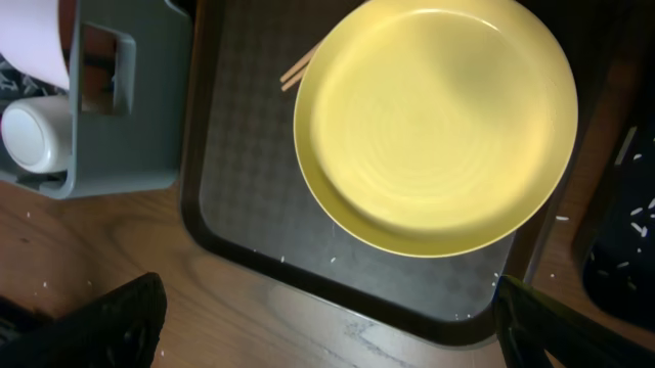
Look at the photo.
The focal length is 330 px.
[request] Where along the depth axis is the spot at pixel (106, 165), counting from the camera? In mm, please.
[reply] around 258 millimeters
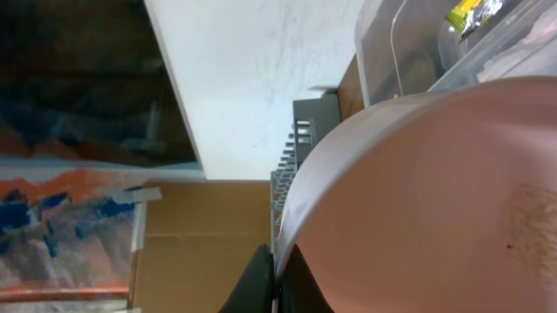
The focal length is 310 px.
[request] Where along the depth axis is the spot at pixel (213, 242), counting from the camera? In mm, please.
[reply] around 1182 millimeters
